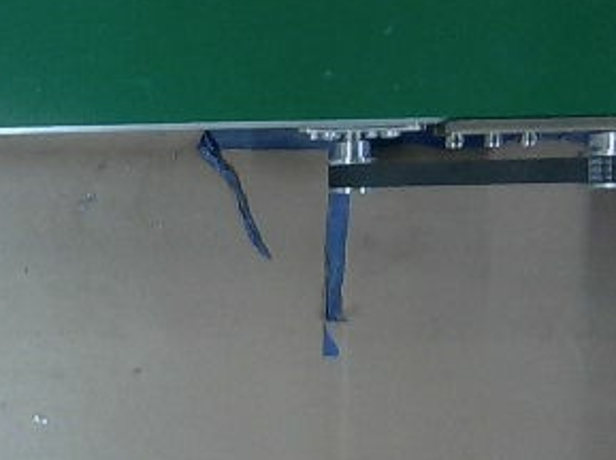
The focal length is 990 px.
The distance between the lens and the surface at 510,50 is three hundred ninety-nine millimetres.
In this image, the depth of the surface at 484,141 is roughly four hundred twelve millimetres.
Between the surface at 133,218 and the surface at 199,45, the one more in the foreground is the surface at 199,45.
